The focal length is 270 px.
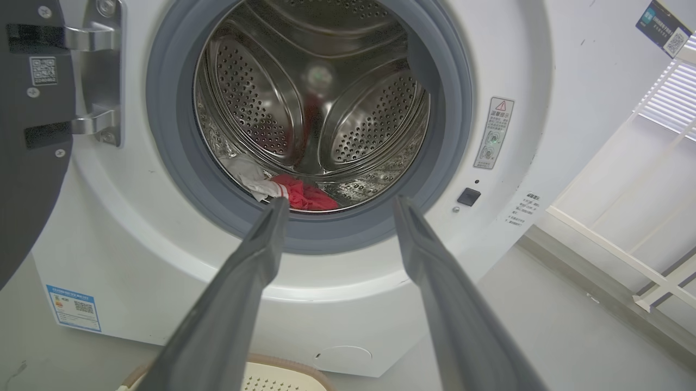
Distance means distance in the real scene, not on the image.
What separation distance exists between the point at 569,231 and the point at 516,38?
1.810 meters

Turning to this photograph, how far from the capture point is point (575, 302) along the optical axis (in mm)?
1188

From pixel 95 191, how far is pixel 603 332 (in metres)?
1.682

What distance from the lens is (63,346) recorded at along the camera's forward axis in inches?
16.79

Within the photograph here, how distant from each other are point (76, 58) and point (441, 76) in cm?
32.6

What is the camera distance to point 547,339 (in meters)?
0.919

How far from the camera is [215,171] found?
37.9 cm

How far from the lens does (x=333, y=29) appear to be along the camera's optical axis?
0.562 m

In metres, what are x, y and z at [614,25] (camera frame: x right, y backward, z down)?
(0.244, -0.229, -0.150)

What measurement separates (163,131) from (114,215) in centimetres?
12.6

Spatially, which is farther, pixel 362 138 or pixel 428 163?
pixel 362 138

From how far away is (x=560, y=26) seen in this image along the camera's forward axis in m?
0.228

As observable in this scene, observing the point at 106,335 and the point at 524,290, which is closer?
the point at 106,335

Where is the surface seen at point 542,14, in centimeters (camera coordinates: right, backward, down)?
(17.1, -22.5, -15.2)

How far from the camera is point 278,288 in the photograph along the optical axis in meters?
0.409

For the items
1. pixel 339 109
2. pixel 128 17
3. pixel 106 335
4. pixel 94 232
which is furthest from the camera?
pixel 339 109

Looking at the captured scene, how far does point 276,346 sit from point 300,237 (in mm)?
247

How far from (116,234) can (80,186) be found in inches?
2.81

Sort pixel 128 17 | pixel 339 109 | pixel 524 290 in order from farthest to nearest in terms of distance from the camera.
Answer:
pixel 524 290 → pixel 339 109 → pixel 128 17

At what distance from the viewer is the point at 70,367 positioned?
0.410 metres

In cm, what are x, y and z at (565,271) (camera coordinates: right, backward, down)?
(115.8, -138.4, 43.7)

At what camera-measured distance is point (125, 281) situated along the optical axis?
1.212 ft

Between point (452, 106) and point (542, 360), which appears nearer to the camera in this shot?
point (452, 106)
